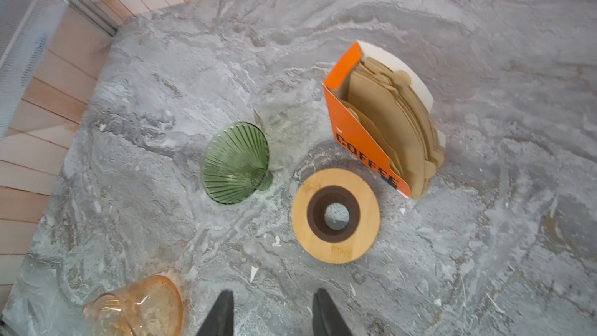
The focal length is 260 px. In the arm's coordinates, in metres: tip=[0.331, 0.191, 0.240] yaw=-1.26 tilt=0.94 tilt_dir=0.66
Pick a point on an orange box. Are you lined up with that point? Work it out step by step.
Orange box: at (334, 80)
Going straight down, the gripper lands at: (357, 280)
Gap right in the image ≈ 0.017 m (measured in the arm's xy plane; from this camera angle, the point appears left of the landing spot)
Gap up in the image ≈ 0.167 m
Image right, in the arm's axes = (cos(yaw), sin(yaw)) = (cos(-1.26), sin(-1.26)) = (0.306, -0.952)
Image up, in the arm's axes = (-sin(yaw), cos(yaw)) = (0.952, 0.306)
Move = gap right × image right + gap up × image up = 0.017 × (0.306, -0.952) + 0.167 × (0.952, 0.306) = (0.164, 0.035) m
New position = tip + move = (0.331, 0.191) + (0.164, 0.035) = (0.495, 0.226) m
Distance to move = √(0.164² + 0.035²) = 0.168 m
Lined up (within 0.02 m)? 0.168 ≥ 0.02, so no
